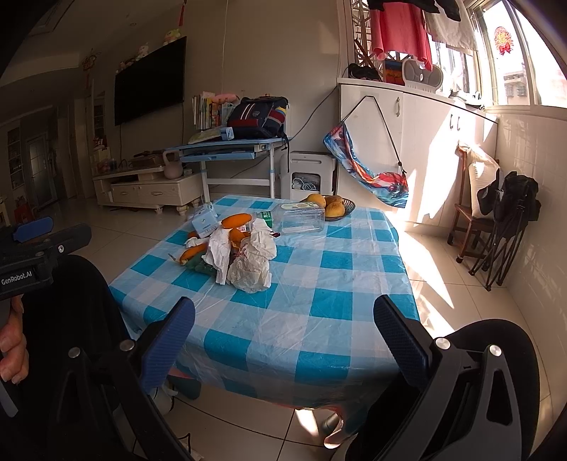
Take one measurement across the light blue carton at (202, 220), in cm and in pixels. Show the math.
True size ≈ 5.3 cm
Opposite edges: (192, 226), (217, 214)
Apparent size = sqrt((217 - 192)^2 + (226 - 214)^2) = 28 px
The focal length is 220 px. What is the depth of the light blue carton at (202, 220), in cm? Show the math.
Depth = focal length * true size / apparent size = 220 * 5.3 / 28 = 41.6 cm
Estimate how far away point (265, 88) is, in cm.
138.7
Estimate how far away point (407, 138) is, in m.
1.095
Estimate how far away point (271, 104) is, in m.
1.148
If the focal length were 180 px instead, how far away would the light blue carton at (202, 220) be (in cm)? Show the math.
Depth = focal length * true size / apparent size = 180 * 5.3 / 28 = 34.1 cm
